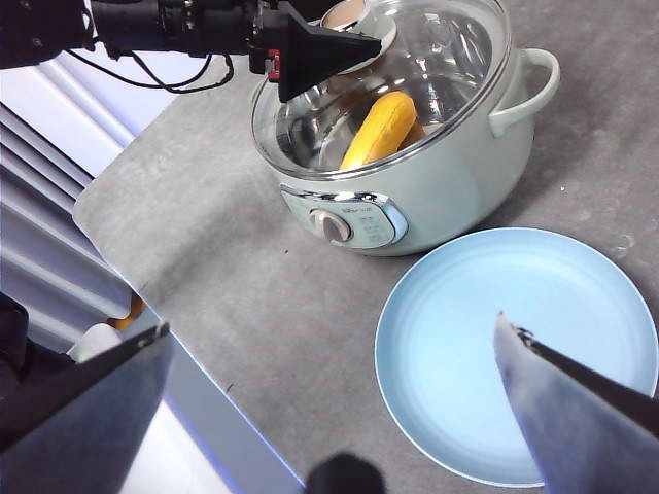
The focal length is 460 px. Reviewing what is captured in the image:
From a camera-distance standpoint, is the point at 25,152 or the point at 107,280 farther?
the point at 107,280

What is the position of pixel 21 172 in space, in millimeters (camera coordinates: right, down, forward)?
(-905, -209, 1333)

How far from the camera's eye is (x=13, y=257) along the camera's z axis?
1.42 metres

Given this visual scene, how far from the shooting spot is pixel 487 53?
0.38 m

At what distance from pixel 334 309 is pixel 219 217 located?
0.800 ft

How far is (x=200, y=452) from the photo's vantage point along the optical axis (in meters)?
0.45

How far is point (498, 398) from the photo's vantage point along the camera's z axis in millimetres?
346

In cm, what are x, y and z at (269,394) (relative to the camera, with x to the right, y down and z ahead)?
(-6.5, 14.1, 43.9)

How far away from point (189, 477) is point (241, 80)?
62.1 cm

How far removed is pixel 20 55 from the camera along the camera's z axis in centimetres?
32.1

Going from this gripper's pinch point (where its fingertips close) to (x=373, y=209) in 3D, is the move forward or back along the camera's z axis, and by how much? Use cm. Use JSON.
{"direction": "forward", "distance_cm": 23.3}

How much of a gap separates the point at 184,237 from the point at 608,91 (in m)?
0.52

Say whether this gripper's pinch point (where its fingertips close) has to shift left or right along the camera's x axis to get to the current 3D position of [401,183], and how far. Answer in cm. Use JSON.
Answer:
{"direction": "right", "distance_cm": 4.8}

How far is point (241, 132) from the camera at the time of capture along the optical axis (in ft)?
2.34

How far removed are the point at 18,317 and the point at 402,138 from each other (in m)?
0.45

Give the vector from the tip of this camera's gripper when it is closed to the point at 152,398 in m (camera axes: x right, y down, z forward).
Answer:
(-0.045, 0.012, -0.019)

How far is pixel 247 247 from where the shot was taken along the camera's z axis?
1.852 feet

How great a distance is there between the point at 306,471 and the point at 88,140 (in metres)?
1.36

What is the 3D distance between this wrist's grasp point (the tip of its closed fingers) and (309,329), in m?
0.33

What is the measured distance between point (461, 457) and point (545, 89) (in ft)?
0.88

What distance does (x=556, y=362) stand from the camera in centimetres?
10.7

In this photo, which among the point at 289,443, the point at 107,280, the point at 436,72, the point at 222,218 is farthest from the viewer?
the point at 107,280

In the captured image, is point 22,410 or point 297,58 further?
point 297,58

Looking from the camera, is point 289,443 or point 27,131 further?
point 27,131

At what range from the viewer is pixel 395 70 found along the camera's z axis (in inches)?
19.46

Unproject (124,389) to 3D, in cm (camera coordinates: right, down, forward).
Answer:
(-4.7, 3.1, 10.2)

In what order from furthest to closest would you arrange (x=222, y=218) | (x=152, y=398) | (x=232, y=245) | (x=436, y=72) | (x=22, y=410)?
(x=222, y=218) → (x=232, y=245) → (x=436, y=72) → (x=152, y=398) → (x=22, y=410)
